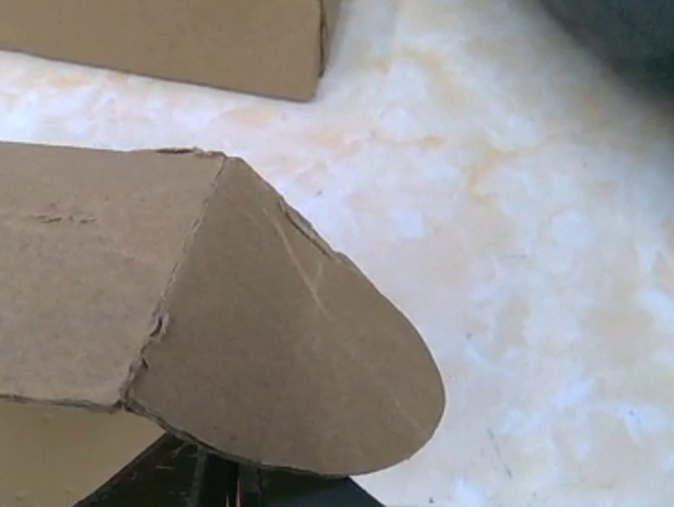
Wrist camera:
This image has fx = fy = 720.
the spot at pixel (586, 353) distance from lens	14.2 inches
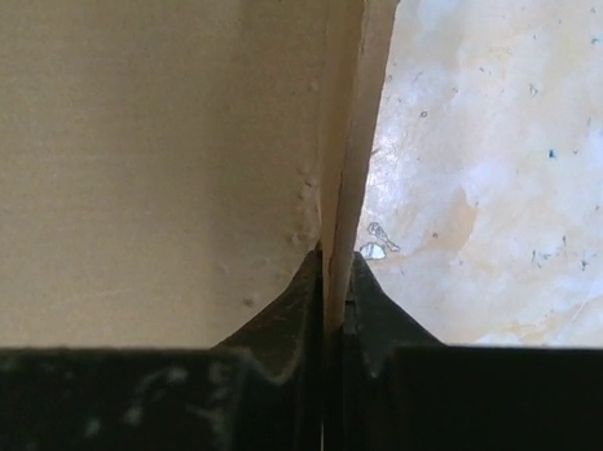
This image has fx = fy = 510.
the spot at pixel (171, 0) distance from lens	4.9 inches
